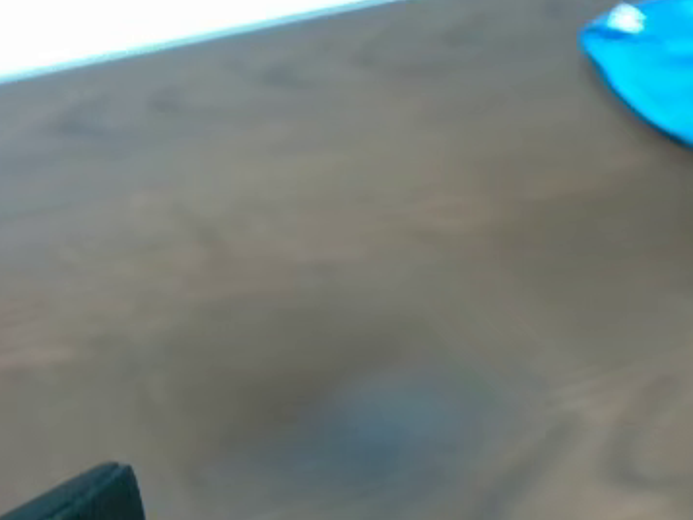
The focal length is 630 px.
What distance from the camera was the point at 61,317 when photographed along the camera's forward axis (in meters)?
0.472

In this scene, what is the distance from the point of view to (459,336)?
441mm

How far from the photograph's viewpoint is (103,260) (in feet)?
1.649

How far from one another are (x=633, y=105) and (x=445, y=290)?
280 mm

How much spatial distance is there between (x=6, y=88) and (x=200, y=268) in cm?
31.0

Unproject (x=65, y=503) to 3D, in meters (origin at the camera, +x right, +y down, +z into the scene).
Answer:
(-0.035, 0.030, 0.082)

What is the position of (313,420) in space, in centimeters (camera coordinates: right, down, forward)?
(-2.0, 10.3, 41.0)

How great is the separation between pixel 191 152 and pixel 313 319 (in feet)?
0.690

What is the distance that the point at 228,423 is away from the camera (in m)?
0.412

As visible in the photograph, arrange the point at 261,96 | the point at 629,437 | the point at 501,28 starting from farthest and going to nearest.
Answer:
the point at 501,28 → the point at 261,96 → the point at 629,437

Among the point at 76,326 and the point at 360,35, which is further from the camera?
the point at 360,35

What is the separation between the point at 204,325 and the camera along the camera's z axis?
460 mm

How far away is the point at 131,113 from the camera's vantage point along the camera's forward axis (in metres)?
0.609

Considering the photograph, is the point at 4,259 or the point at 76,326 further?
the point at 4,259

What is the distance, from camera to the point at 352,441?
0.398 metres

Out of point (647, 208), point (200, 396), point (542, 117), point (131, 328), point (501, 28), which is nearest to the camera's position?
point (200, 396)

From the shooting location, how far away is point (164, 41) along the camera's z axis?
68.5 centimetres

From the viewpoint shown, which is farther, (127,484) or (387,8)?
(387,8)

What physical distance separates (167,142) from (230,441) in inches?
11.52

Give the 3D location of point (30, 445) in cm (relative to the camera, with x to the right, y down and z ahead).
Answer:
(-19.4, 11.5, 41.3)

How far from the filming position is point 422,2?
0.713 m

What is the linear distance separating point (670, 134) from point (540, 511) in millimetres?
382

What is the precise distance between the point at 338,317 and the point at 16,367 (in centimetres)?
21.7
